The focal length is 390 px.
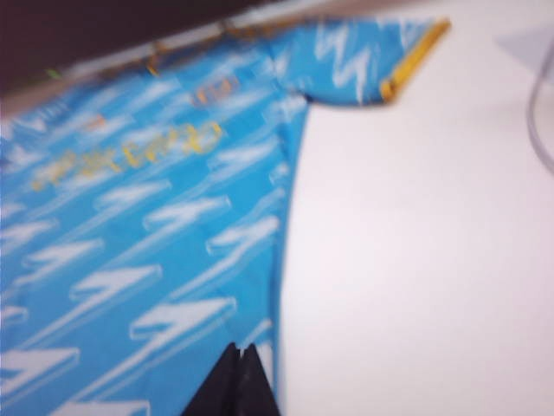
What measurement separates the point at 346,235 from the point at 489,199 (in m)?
0.108

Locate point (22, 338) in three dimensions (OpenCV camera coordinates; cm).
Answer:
(-23.2, 11.8, 35.3)

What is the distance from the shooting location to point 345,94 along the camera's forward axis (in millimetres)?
449

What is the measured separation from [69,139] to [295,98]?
36.7 cm

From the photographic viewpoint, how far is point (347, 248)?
30.5 centimetres

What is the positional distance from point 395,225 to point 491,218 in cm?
6.6

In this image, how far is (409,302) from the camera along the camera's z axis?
260 mm

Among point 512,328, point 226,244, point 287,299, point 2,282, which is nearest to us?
point 512,328

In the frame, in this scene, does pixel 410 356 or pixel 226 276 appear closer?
pixel 410 356

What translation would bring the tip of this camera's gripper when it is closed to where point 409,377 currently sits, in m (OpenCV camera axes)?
(0.083, 0.062, 0.135)

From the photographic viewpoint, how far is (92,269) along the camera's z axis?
15.22 inches

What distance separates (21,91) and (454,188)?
90.1cm

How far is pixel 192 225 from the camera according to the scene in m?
0.381

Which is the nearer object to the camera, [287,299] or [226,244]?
[287,299]

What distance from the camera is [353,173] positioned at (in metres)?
0.358

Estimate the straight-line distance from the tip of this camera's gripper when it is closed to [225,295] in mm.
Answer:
221

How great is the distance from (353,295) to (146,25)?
2.092 ft

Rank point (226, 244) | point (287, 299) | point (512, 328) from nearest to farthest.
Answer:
point (512, 328) < point (287, 299) < point (226, 244)

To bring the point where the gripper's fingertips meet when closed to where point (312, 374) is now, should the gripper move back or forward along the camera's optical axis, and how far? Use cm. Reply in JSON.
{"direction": "forward", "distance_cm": 15.4}

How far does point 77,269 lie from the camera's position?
394 mm

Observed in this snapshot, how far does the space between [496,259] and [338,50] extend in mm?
364

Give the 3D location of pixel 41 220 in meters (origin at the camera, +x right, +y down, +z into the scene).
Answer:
(-0.290, 0.017, 0.476)

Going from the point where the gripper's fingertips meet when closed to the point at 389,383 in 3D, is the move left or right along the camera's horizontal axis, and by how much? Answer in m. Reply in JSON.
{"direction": "right", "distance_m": 0.072}

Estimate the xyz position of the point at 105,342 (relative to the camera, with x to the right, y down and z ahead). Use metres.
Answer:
(-0.143, 0.110, 0.320)

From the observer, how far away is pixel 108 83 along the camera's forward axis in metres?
0.718

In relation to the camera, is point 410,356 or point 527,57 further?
point 527,57

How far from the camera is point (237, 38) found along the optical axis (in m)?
0.664
